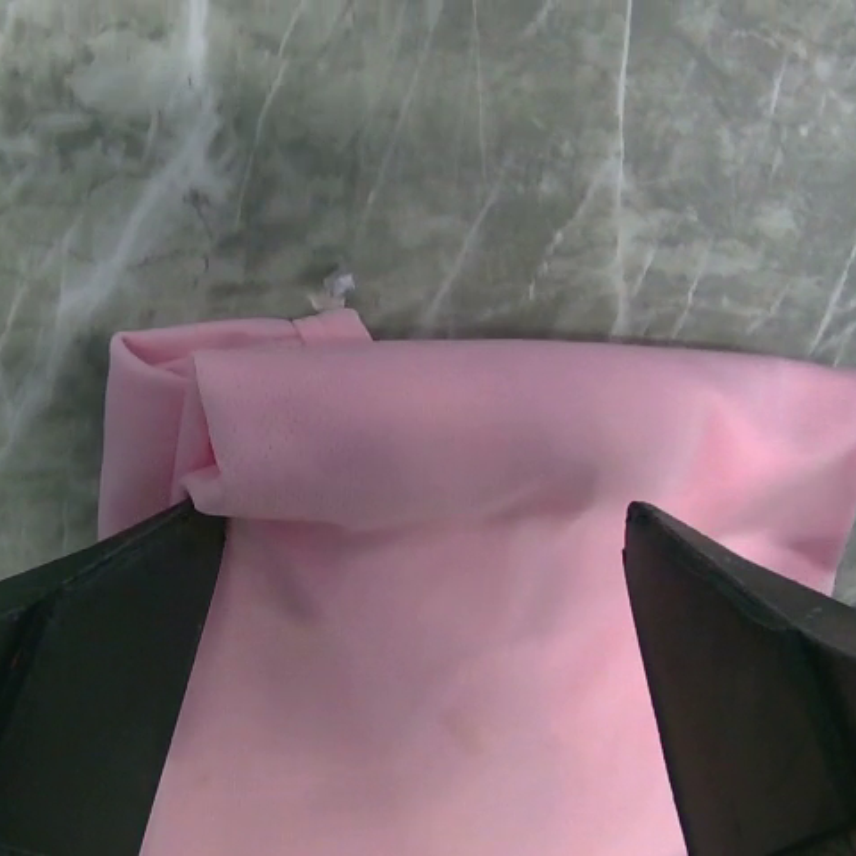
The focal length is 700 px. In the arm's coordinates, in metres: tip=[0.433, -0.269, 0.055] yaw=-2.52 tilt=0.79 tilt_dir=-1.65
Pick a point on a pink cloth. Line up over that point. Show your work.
Pink cloth: at (418, 685)
Where the gripper would land: (403, 502)
Gap right in the image ~ 0.009 m
Gap up in the image ~ -0.059 m
Image right, in the arm's axes = (cos(yaw), sin(yaw)) = (cos(-2.52), sin(-2.52)) = (-0.813, -0.582)
Image up, in the arm's axes = (-sin(yaw), cos(yaw)) = (0.582, -0.813)
Move = gap right * image right + gap up * image up = 0.009 * (-0.813, -0.582) + (-0.059) * (0.582, -0.813) = (-0.042, 0.043) m
Goal = tip + move = (0.433, -0.269) + (-0.042, 0.043) = (0.391, -0.226) m
Distance to move = sqrt((-0.042)**2 + 0.043**2) = 0.060 m
Lined up before moving (within 0.02 m)? 0.060 >= 0.02, so no
